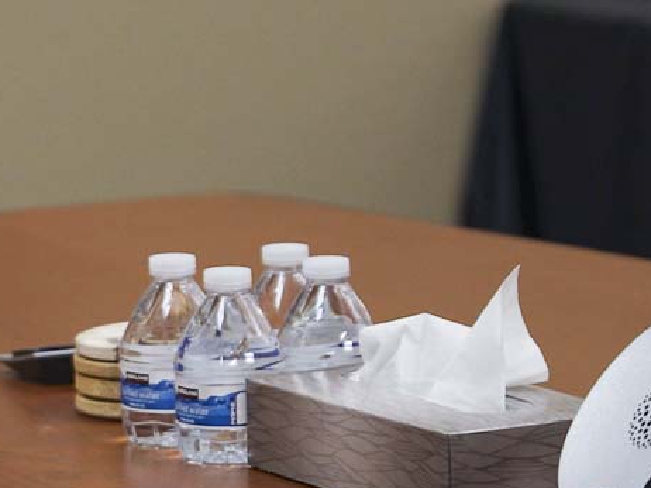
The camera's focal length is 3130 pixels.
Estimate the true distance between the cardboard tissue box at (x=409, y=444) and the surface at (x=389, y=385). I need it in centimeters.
10.9 centimeters.
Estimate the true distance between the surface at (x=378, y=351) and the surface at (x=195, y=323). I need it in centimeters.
12.9 centimeters.
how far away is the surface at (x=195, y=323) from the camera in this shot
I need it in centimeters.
212.4 centimeters.
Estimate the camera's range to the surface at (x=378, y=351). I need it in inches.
81.8 inches.
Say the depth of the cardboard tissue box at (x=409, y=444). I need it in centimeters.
195.5 centimeters.
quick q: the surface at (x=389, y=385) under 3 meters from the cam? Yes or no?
Yes.
